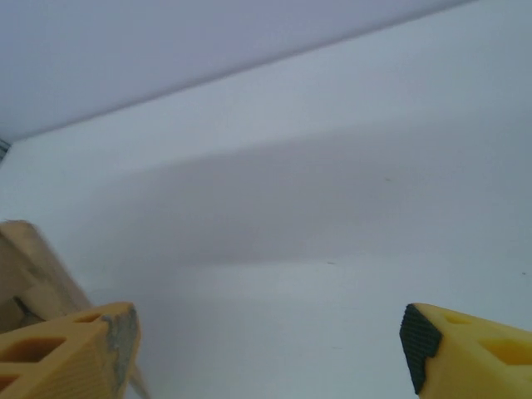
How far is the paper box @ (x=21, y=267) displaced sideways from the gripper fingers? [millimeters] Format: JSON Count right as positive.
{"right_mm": -146}
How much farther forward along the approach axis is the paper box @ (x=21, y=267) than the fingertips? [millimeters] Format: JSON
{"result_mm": 83}
